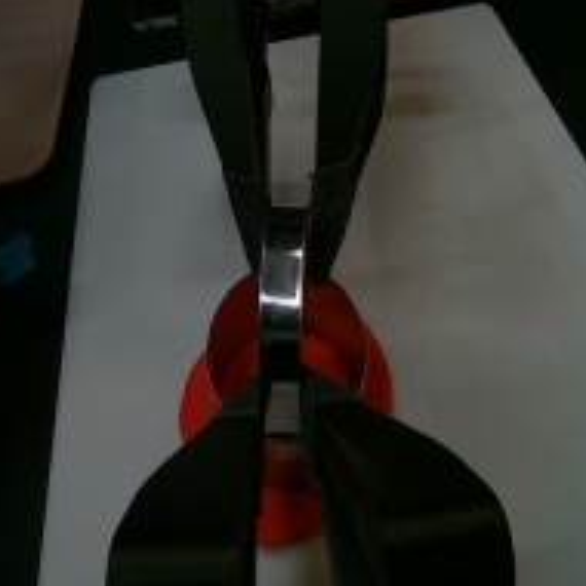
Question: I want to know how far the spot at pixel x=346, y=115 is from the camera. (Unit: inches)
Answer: Roughly 6.5in from the viewpoint.

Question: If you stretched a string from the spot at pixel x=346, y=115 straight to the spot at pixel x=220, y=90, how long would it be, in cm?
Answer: They're about 4.5cm apart.

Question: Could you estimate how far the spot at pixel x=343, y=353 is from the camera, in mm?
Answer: 208mm.

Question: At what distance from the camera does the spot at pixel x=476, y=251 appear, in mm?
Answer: The camera is 250mm from the spot at pixel x=476, y=251.

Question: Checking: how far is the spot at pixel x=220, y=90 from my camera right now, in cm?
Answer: Looks like 17.3cm.

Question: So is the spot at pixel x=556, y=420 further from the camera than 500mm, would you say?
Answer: no

